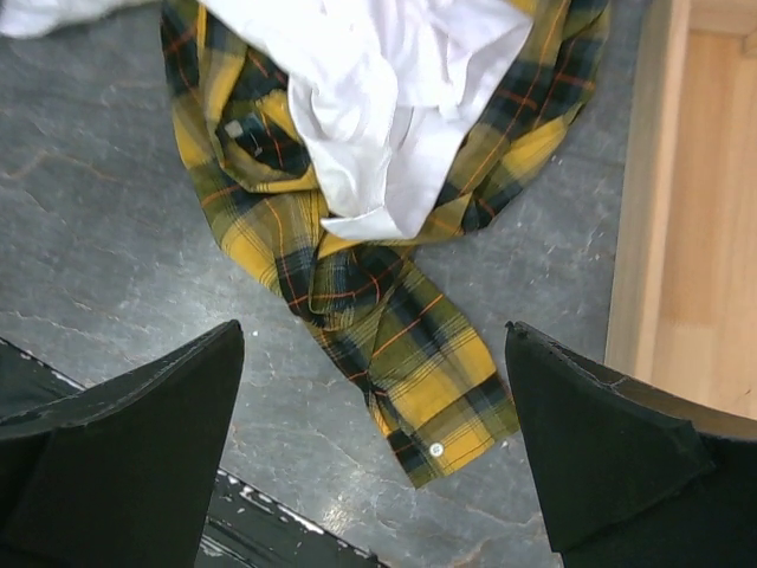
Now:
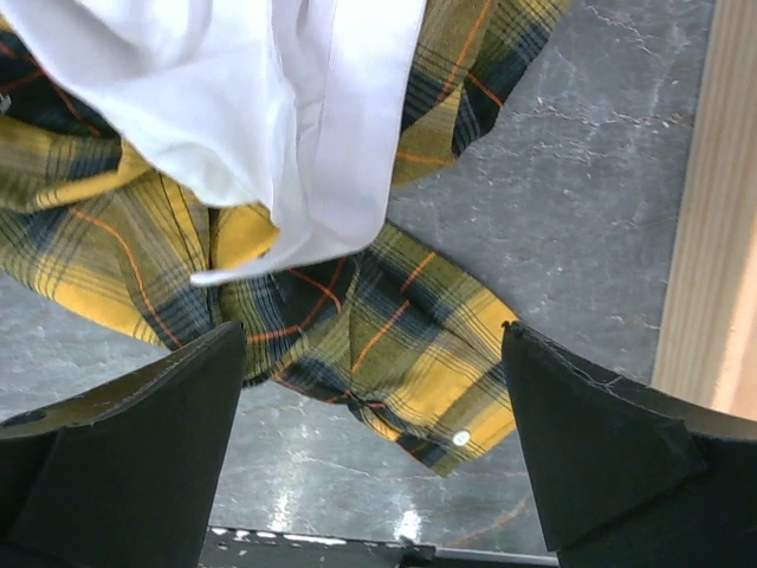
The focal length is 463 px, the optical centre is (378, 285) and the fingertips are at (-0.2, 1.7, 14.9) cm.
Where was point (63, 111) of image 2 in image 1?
[277, 162]
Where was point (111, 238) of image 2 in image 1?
[274, 220]
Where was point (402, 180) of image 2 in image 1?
[431, 235]
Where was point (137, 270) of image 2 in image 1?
[282, 236]
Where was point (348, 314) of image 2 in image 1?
[381, 312]
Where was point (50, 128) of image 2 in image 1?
[270, 166]
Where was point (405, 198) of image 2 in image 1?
[431, 259]
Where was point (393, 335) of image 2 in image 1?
[405, 340]
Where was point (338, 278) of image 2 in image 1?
[383, 277]
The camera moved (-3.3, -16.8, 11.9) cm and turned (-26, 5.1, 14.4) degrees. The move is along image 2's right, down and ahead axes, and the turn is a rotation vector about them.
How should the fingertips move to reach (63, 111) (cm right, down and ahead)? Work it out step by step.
In image 1: (277, 162)
Lens distortion: small
With the camera's turn undone = (277, 162) rotated by (26, -5.1, -14.4) degrees = (132, -73)
Parallax in y = -73 − 111 = -184 px
Pixels from centre = -73 − 285 = -358 px
Depth = (focal length × move down − pixels from centre × move ahead) / parallax = (463 × (-16.8) − (-358) × 11.9) / (-184) = (-7778.4 − (-4260.2)) / (-184) = -3518.2 / (-184) = 19.1 cm
Right of the camera ≈ -13.2 cm
Down from the camera ≈ -7.3 cm
From the fingertips = (right, down, depth) − fingertips = (-13.2, -7.3, 19.1) − (-0.2, 1.7, 14.9) = (-13.0, -9.0, 4.2) cm
Between the fingers? no
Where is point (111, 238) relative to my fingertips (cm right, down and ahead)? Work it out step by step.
In image 1: (274, 220)
Lens distortion: small
With the camera's turn undone = (274, 220) rotated by (26, -5.1, -14.4) degrees = (160, 13)
Parallax in y = 13 − 238 = -225 px
Pixels from centre = 13 − 285 = -272 px
Depth = (focal length × move down − pixels from centre × move ahead) / parallax = (463 × (-16.8) − (-272) × 11.9) / (-225) = (-7778.4 − (-3236.8)) / (-225) = -4541.6 / (-225) = 20.2 cm
Right of the camera ≈ -11.8 cm
Down from the camera ≈ -2.1 cm
From the fingertips = (right, down, depth) − fingertips = (-11.8, -2.1, 20.2) − (-0.2, 1.7, 14.9) = (-11.6, -3.8, 5.3) cm
Between the fingers? no
